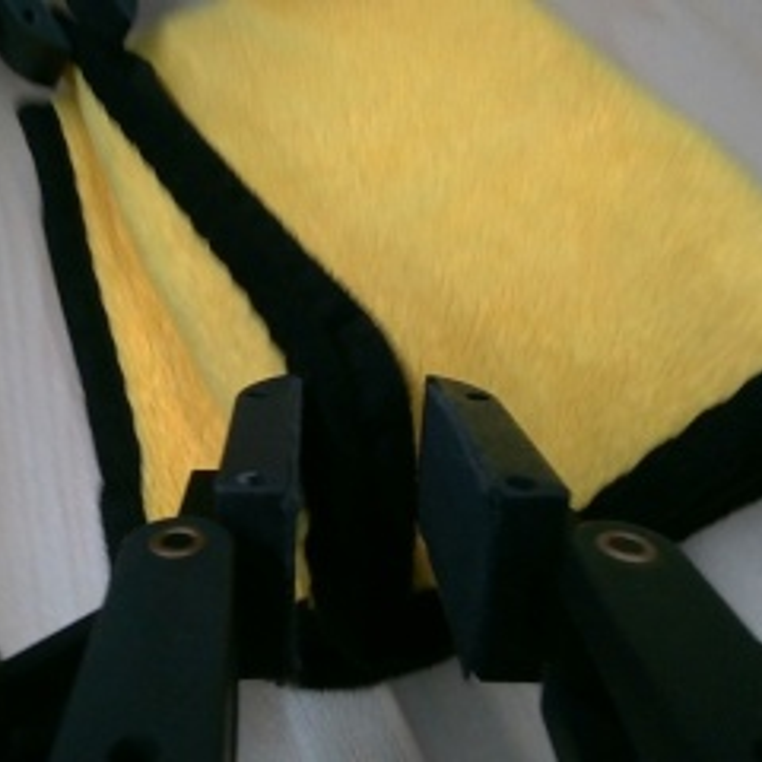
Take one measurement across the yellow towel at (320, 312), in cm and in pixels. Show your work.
Actual size ≈ 15.7 cm
Edges: (94, 423), (693, 130)
Apparent size = √((693 - 94)² + (423 - 130)²) = 667 px
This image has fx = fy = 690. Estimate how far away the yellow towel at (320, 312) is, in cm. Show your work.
Distance from the camera = focal length × actual size / apparent size = 690 × 15.7 / 667 = 16.2 cm
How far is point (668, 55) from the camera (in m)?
0.186
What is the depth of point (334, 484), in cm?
9.9
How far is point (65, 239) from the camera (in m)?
0.189
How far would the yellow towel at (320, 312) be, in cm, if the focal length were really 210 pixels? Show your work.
Distance from the camera = focal length × actual size / apparent size = 210 × 15.7 / 667 = 4.9 cm
